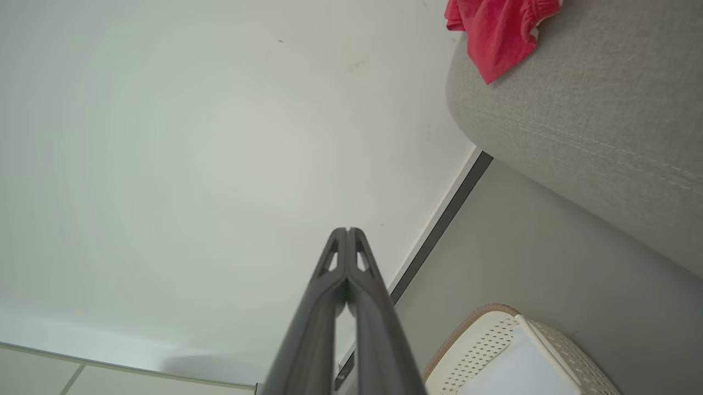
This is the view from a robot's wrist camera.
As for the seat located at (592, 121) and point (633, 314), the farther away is point (633, 314).
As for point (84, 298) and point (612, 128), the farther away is point (84, 298).
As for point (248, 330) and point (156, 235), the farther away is point (248, 330).
